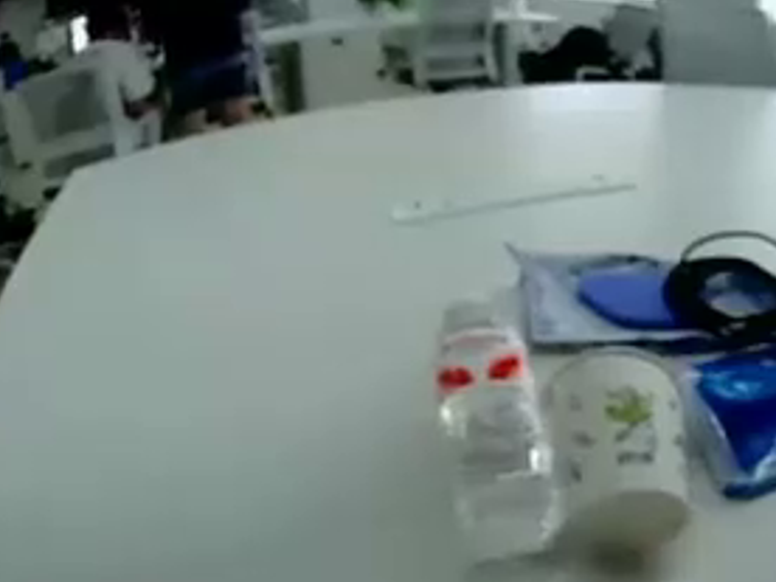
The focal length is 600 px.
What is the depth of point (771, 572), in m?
0.257
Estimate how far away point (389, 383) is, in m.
0.377
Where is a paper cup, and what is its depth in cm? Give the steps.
Location: (614, 397)
Opposite edges: (606, 349), (631, 550)
Apparent span = √((631 − 606)² + (550 − 349)²) = 203 px
Physical span ≈ 9.9 cm
Depth = focal length × physical span ÷ apparent span = 600 × 9.9 ÷ 203 = 29.3 cm
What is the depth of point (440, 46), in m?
2.993
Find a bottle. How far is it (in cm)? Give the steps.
Location: (507, 496)
Opposite edges: (449, 436), (540, 420)
Apparent span = √((540 − 449)² + (436 − 420)²) = 92 px
Physical span ≈ 4.3 cm
Depth = focal length × physical span ÷ apparent span = 600 × 4.3 ÷ 92 = 28.0 cm
